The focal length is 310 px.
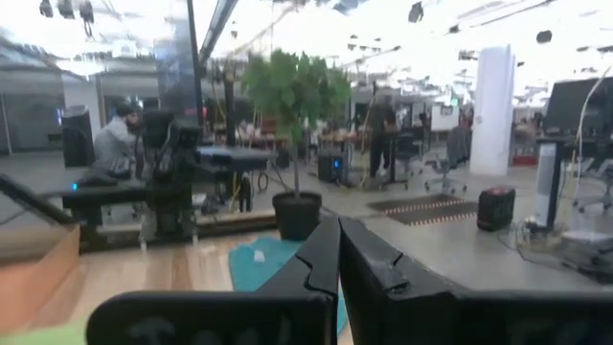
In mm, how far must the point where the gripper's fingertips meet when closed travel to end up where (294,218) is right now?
594

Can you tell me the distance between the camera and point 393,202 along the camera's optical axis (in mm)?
4413

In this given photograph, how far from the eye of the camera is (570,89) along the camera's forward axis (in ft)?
9.315

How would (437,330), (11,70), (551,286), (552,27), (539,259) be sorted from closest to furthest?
(437,330), (551,286), (539,259), (11,70), (552,27)

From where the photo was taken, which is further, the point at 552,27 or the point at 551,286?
the point at 552,27

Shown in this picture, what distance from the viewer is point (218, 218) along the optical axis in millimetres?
845

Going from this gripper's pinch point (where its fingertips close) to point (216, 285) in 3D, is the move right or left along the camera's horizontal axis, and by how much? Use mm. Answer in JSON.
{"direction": "left", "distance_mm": 165}

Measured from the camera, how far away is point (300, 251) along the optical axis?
0.253ft

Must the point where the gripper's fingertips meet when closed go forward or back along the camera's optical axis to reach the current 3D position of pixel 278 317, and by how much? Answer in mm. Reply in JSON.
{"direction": "back", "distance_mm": 74}

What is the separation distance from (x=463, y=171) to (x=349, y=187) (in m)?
1.968

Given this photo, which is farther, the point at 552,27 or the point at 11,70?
the point at 552,27

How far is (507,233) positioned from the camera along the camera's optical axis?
324.2 cm

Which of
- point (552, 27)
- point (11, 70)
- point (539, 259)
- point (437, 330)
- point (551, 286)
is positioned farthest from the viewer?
point (552, 27)

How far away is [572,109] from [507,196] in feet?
3.462

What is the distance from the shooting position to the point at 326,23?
15.869ft

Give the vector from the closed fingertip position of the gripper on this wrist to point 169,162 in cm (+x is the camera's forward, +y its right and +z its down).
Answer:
(47.4, -27.3, -4.1)

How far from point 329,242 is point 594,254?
3.481 metres

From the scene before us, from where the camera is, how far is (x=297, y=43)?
476.8 cm

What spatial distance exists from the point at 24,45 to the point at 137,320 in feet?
18.042

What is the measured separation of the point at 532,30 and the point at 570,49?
59.7 cm

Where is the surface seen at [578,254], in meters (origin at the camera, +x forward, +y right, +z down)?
(2.584, 2.269, 0.670)

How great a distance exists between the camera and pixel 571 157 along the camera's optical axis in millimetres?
2882

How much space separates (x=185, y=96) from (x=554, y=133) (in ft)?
11.054

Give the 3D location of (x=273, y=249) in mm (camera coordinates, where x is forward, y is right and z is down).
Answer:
(662, -75, 159)

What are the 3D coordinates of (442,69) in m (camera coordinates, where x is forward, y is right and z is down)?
(5.140, 2.216, -1.747)

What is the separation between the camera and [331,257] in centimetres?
7.3
